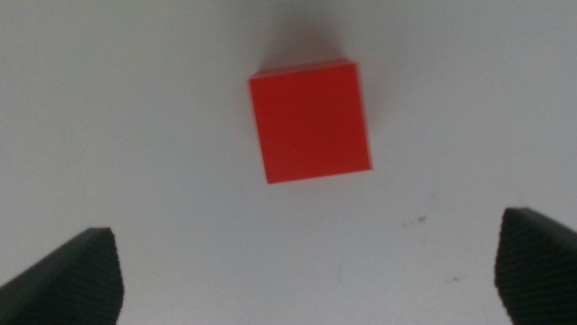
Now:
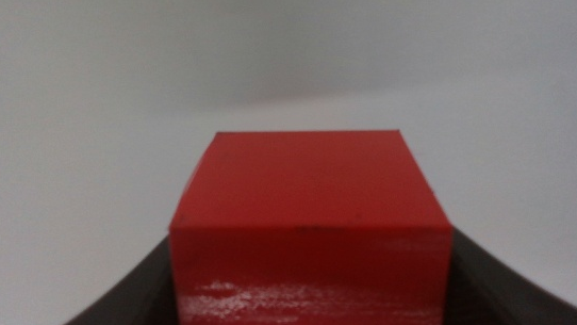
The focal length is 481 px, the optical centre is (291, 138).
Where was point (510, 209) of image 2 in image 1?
out of view
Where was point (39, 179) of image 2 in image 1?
[521, 17]
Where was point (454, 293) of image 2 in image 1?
on the gripper
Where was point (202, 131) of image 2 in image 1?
out of view
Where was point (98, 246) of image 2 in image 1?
[559, 70]
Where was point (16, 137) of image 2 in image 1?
out of view
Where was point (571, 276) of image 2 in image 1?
out of view
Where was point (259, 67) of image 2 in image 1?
out of view
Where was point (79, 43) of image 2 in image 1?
out of view
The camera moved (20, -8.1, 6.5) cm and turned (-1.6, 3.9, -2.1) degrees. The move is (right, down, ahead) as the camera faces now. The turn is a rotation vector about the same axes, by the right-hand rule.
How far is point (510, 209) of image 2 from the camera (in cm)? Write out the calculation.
In image 1: out of view, so can't triangulate
Depth by eye ≈ 18.9 cm
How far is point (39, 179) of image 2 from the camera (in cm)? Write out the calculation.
In image 1: (521, 17)
Lens distortion: small
Corrected for the turn = (521, 17) rotated by (1.6, -3.9, 2.1) degrees = (488, 14)
Parallax in x = 488 - 39 = 449 px
Pixels from centre = 488 - 291 = 197 px
Depth = (focal length × move right - pixels from centre × move ahead) / parallax = (481 × 20 - 197 × 6.5) / 449 = (9620 - 1280.5) / 449 = 8339.5 / 449 = 18.6 cm
